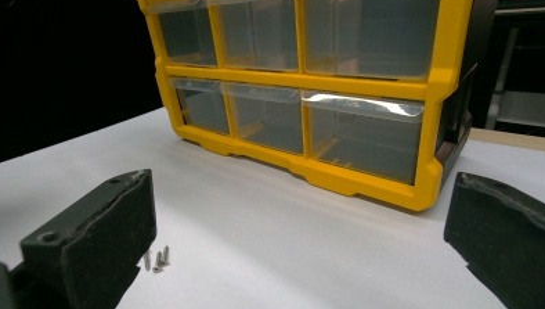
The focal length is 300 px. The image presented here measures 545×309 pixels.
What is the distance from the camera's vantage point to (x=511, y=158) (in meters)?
0.334

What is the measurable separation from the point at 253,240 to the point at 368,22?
20.7 centimetres

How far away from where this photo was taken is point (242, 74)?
1.135 feet

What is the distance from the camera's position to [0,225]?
339 millimetres

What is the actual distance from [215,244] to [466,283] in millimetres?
197

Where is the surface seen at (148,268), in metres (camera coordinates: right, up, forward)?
(-0.105, -0.097, 0.253)

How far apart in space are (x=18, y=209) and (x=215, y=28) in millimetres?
325

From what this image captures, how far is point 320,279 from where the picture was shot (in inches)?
8.85

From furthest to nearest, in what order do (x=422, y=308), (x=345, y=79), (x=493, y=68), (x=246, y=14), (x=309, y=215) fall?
1. (x=493, y=68)
2. (x=246, y=14)
3. (x=309, y=215)
4. (x=345, y=79)
5. (x=422, y=308)

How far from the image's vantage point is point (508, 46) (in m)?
1.188

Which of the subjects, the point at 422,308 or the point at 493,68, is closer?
the point at 422,308

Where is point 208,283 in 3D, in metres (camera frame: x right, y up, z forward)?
(-0.050, -0.101, 0.234)

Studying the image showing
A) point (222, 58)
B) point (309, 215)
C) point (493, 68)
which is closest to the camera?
point (309, 215)

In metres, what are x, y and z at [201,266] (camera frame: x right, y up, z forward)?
(-0.060, -0.094, 0.250)

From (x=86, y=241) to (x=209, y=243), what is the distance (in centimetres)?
22.2

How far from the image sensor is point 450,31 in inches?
8.01

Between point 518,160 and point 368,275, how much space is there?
0.791 ft

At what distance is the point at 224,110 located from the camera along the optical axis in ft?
1.330

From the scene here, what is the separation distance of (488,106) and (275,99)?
132.1 centimetres

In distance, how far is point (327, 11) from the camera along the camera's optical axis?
0.854 ft

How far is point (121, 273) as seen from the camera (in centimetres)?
7.5

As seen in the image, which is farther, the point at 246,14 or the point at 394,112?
the point at 246,14
